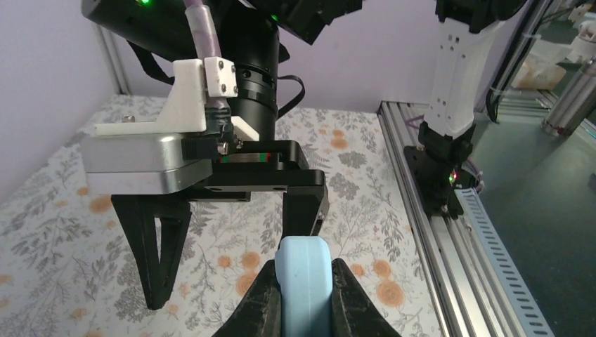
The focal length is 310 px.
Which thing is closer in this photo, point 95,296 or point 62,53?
point 95,296

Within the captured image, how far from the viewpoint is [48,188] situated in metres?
0.543

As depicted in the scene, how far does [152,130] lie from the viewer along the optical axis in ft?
0.407

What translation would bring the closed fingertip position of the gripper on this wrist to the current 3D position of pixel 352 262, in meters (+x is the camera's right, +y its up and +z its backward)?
(0.081, -0.114, -0.379)

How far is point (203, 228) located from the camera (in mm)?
503

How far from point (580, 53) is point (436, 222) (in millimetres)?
975

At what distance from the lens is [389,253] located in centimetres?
49.2

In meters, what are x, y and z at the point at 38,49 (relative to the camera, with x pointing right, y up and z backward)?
(-0.493, 0.223, -0.569)

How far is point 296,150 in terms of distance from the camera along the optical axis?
0.587 ft

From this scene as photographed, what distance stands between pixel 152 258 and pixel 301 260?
0.149m

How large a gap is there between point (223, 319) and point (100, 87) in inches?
26.33

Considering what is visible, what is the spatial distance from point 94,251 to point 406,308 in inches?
18.44

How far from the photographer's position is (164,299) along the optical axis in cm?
20.0

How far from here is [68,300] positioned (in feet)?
1.316

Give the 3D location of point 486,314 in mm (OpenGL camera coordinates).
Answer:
(263, -207, -423)

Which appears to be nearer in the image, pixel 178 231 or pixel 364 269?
pixel 178 231

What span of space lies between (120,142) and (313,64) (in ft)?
2.394

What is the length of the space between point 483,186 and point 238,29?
590 mm

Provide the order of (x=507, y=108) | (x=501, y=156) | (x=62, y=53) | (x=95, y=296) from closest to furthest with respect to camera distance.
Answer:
(x=95, y=296) → (x=62, y=53) → (x=501, y=156) → (x=507, y=108)

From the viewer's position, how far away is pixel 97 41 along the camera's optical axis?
2.396ft

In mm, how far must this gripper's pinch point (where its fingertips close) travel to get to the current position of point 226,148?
61

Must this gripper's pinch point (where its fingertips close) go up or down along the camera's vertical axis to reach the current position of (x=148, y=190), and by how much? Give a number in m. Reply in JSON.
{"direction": "up", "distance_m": 0.025}

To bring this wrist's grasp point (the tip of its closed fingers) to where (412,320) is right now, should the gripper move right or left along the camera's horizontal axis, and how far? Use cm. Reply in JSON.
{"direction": "right", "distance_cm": 15.4}

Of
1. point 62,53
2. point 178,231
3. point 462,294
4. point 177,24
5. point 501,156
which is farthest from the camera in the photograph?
point 501,156

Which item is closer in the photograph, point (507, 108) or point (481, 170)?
point (481, 170)

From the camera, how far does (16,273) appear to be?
0.423 metres

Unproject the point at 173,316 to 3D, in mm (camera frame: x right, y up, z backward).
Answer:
(-165, -195, -396)
